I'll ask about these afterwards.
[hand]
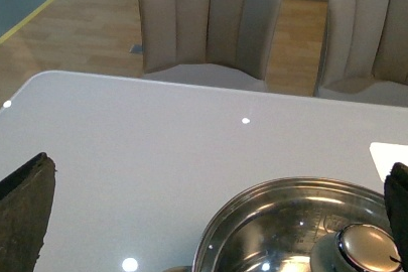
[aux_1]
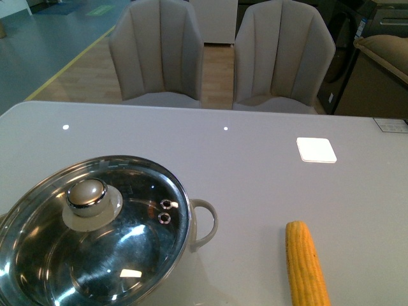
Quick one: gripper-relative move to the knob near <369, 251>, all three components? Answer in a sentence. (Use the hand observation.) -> I'd say 11.8 cm right, 16.1 cm down and 10.0 cm forward.
